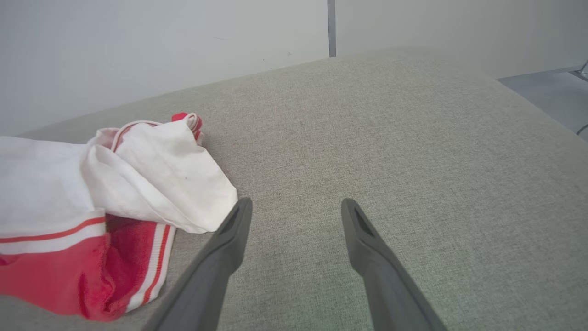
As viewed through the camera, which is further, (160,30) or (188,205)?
(160,30)

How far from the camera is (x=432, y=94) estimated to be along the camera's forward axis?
0.875 feet

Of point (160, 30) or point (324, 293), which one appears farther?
point (160, 30)

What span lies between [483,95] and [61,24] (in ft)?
2.402

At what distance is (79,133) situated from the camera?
1.041ft

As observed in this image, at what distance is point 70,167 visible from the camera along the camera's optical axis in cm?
15.1

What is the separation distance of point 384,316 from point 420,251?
107 mm

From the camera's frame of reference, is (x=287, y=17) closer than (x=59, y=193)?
No

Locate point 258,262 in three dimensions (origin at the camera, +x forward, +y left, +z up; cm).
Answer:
(15.9, 2.4, -6.8)

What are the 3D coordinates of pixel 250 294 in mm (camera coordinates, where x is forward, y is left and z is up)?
(148, 27, -84)

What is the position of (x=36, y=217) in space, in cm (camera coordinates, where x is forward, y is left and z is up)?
(14.7, 17.4, -3.5)

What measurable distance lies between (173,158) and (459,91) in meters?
0.316

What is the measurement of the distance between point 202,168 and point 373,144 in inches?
6.04

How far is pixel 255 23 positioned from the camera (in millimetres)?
503

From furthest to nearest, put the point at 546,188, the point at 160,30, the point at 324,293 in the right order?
the point at 160,30, the point at 546,188, the point at 324,293

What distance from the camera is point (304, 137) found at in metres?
0.234

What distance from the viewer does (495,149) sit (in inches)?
7.84

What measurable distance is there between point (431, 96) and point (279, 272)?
0.838ft

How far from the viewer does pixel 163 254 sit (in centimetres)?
16.8

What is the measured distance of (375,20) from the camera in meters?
0.593

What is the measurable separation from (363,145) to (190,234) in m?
0.168

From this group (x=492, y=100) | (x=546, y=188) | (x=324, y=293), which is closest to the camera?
(x=324, y=293)

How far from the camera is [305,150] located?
221 mm
